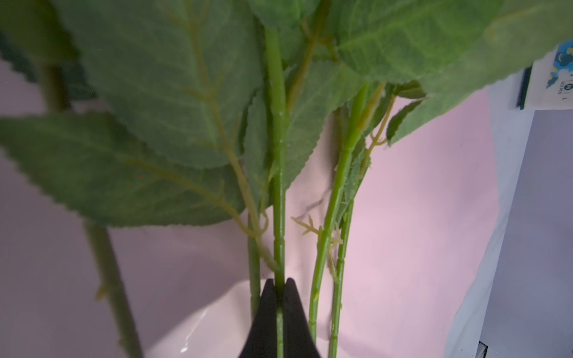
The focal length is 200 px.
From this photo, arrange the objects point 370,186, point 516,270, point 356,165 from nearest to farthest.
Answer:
point 356,165 → point 370,186 → point 516,270

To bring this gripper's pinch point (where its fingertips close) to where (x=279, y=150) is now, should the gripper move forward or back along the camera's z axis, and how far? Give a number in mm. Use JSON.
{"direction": "back", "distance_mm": 22}

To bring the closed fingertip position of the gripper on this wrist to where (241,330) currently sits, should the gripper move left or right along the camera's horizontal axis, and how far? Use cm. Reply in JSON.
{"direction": "left", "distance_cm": 1.9}

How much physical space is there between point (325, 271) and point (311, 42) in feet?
0.381

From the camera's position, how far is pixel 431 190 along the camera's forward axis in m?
0.182

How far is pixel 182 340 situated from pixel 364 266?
0.120 metres

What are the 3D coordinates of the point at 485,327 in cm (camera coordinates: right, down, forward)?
(48.3, 33.6, 47.9)

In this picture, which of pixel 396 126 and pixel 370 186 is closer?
pixel 396 126

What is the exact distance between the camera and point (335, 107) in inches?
2.94

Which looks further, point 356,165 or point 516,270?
point 516,270

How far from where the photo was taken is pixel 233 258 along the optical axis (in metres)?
0.092

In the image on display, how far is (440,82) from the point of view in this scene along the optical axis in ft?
0.205

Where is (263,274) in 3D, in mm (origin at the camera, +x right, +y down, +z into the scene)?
(-9, 46, 100)

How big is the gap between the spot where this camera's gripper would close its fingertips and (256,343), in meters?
0.034

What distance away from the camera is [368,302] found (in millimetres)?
160

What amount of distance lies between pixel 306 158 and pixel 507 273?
1.943 ft

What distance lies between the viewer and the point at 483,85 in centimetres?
6.3

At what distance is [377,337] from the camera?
7.10 inches

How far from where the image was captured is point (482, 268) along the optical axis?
13.22 inches

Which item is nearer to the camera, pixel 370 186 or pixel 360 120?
pixel 360 120

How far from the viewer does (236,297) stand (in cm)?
9.6

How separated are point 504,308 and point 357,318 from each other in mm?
537

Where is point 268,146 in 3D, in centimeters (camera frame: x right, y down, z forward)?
(-0.5, -1.0, 7.2)

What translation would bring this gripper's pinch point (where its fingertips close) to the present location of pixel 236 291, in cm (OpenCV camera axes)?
(-2.1, 0.0, 0.2)

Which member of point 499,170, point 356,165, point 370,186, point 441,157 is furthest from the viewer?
point 499,170

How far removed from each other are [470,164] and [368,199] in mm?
171

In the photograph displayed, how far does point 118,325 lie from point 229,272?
0.041 metres
